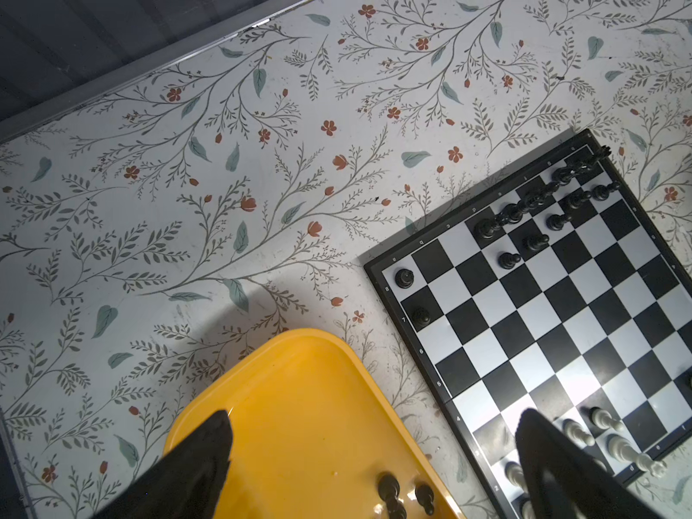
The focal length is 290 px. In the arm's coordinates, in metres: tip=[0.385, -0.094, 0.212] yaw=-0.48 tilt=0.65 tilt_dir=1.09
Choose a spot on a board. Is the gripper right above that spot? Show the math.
Board: at (576, 332)
Where the gripper would land: (370, 354)
Gap right in the image: about 0.200 m
Gap up in the image: about 0.018 m
Image right, in the arm's axes = (cos(yaw), sin(yaw)) = (cos(-0.48), sin(-0.48)) = (0.887, -0.462)
Image up, in the arm's axes = (-sin(yaw), cos(yaw)) = (0.462, 0.887)
Move = gap right * image right + gap up * image up = 0.200 * (0.887, -0.462) + 0.018 * (0.462, 0.887) = (0.186, -0.076) m
New position = tip + move = (0.385, -0.094) + (0.186, -0.076) = (0.571, -0.170) m
Length of the move = sqrt(0.186^2 + (-0.076)^2) = 0.201 m
Lined up (within 0.02 m)? 0.201 >= 0.02, so no
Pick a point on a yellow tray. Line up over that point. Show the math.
Yellow tray: at (319, 433)
Where the gripper would land: (370, 354)
Gap right in the image: about -0.048 m
Gap up in the image: about -0.067 m
Image right, in the arm's axes = (cos(yaw), sin(yaw)) = (cos(-0.48), sin(-0.48)) = (0.887, -0.462)
Image up, in the arm's axes = (-sin(yaw), cos(yaw)) = (0.462, 0.887)
Move = gap right * image right + gap up * image up = -0.048 * (0.887, -0.462) + (-0.067) * (0.462, 0.887) = (-0.074, -0.037) m
New position = tip + move = (0.385, -0.094) + (-0.074, -0.037) = (0.311, -0.131) m
Length of the move = sqrt((-0.074)^2 + (-0.037)^2) = 0.083 m
Lined up already (within 0.02 m)? 0.083 >= 0.02, so no
